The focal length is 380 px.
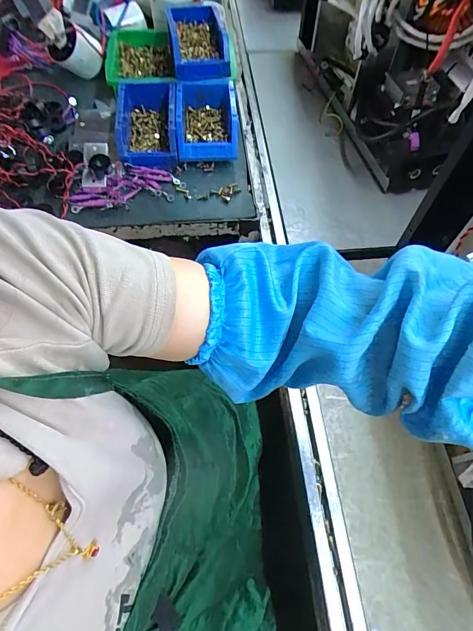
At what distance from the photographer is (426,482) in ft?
1.584

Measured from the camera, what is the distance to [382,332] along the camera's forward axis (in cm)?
23.0

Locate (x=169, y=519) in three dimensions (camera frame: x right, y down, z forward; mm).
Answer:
(-49, 148, 276)

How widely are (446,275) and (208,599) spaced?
506mm

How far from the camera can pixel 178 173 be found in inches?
27.26

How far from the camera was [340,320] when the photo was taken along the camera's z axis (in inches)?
9.36

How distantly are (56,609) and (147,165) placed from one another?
0.639 m

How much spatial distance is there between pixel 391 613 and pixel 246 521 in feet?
0.733

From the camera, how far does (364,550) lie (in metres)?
0.443

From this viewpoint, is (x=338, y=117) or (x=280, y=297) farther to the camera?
(x=338, y=117)

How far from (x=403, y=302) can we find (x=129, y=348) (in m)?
0.172

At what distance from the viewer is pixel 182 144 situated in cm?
67.0

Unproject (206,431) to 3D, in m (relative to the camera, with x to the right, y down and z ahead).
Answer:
(-0.043, 0.167, 0.545)

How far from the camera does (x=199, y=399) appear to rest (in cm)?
60.7

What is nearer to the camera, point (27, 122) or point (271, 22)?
point (27, 122)

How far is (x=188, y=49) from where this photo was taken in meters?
0.726

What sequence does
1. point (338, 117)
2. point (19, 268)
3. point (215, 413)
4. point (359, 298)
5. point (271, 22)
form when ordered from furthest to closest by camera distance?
point (271, 22) > point (338, 117) > point (215, 413) > point (359, 298) > point (19, 268)

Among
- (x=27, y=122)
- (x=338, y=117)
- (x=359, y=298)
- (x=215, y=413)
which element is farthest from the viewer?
(x=338, y=117)

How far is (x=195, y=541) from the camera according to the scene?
47.8 centimetres

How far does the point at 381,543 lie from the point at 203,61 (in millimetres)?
823

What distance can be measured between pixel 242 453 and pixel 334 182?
1.937 ft

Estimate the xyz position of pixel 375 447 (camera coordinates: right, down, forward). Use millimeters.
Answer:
(184, 175, 503)

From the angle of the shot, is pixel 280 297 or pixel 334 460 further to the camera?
pixel 334 460
